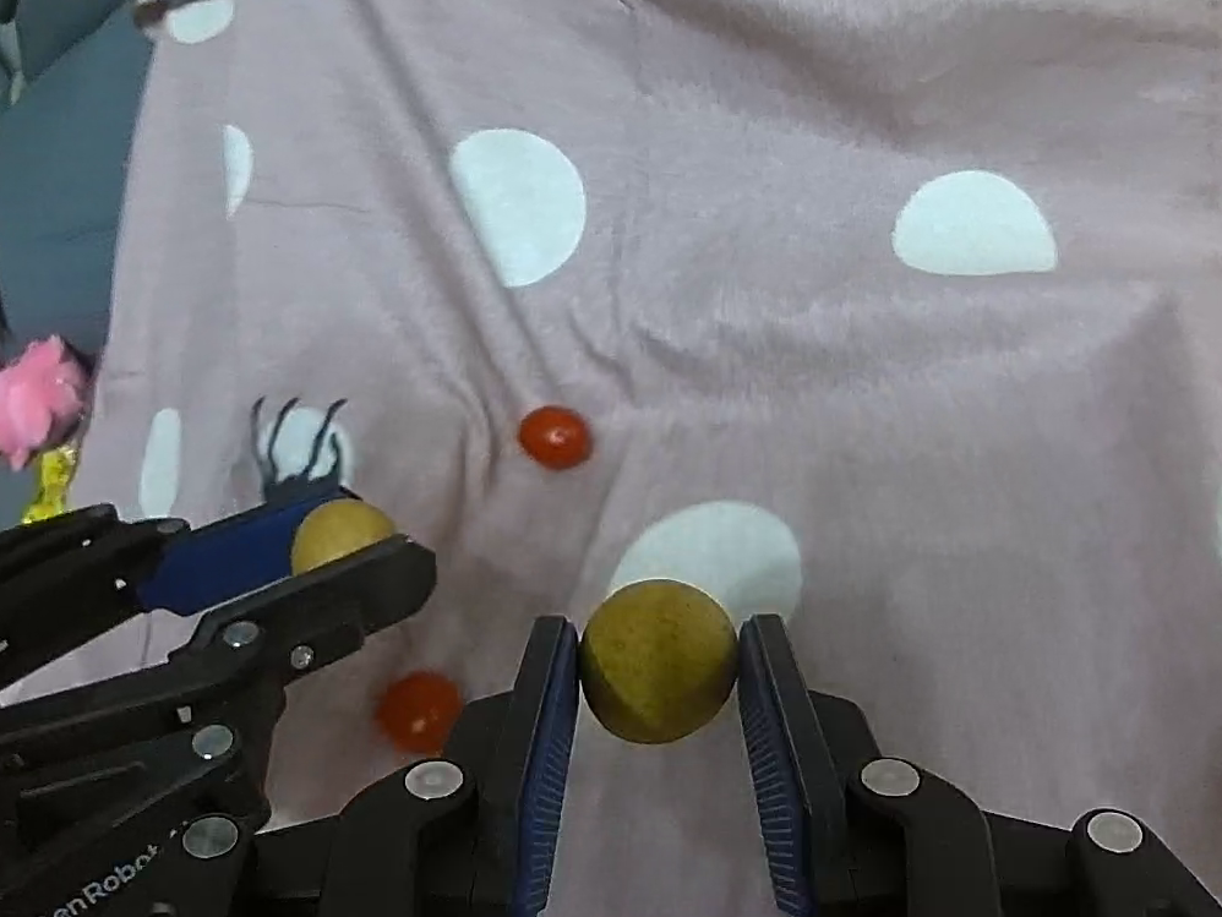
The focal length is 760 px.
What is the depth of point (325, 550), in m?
0.15
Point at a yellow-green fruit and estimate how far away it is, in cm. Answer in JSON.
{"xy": [658, 650], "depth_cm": 11.1}
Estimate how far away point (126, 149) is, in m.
0.46
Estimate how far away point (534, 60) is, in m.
0.31
